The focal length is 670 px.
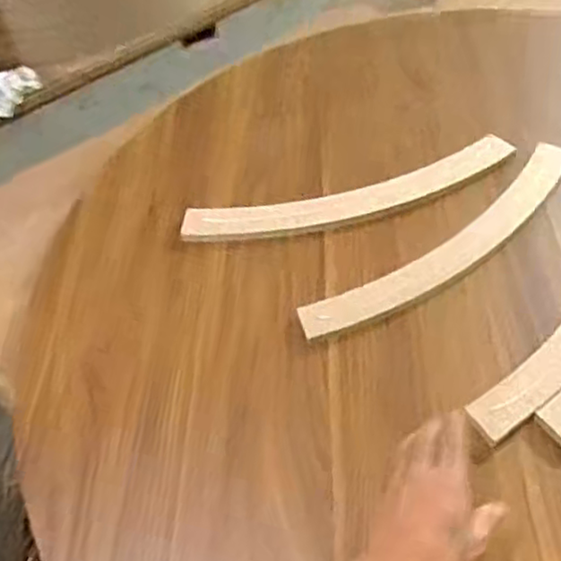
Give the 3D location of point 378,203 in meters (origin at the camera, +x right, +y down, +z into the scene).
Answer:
(0.127, -0.099, 0.867)

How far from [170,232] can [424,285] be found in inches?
13.08

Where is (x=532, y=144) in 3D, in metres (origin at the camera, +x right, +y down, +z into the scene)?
(0.342, -0.184, 0.902)

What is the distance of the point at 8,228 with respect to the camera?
95.4cm

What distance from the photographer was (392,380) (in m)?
0.70

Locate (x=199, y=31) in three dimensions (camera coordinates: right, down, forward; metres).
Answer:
(-0.274, -0.848, 2.364)

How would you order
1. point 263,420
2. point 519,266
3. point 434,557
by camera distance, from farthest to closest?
point 519,266 → point 263,420 → point 434,557

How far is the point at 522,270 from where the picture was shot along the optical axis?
0.78m

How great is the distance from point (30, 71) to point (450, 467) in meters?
2.05

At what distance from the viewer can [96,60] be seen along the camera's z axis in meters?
2.27

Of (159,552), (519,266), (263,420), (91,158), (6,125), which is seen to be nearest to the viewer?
(159,552)

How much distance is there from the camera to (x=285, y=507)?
2.045 feet

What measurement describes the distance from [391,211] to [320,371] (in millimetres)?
254

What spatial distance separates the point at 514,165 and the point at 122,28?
1.78m

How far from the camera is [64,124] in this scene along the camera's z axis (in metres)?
2.23

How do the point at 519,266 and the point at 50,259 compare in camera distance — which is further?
the point at 50,259

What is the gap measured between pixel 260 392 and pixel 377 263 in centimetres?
22.0

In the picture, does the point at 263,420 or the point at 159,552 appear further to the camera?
the point at 263,420

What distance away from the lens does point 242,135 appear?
991 millimetres

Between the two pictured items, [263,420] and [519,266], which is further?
[519,266]

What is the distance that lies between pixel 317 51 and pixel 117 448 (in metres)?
0.71

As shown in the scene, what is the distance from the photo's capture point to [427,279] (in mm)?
780

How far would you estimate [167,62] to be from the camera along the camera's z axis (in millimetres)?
2337
